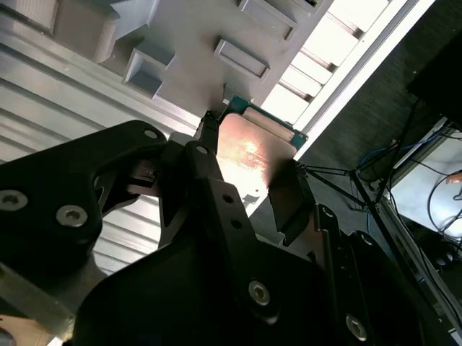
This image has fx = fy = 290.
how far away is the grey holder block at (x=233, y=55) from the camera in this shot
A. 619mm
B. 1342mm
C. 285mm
C
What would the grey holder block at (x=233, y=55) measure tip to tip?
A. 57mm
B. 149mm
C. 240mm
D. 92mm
A
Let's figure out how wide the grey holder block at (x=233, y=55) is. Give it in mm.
19mm.
